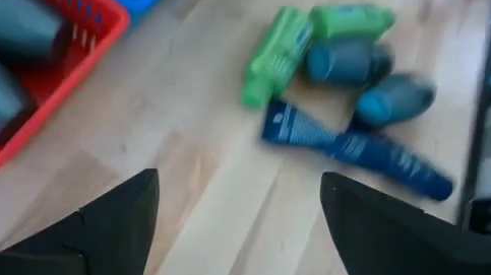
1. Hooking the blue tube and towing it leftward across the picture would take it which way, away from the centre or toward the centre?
Toward the centre.
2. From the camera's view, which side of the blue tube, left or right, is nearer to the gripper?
Left.
